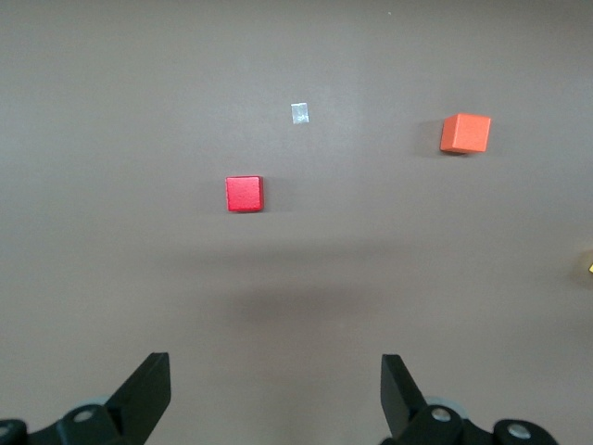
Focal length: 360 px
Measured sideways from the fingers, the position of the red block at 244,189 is 7.0 centimetres to the left.
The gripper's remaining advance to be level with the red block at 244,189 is 36.0 centimetres.
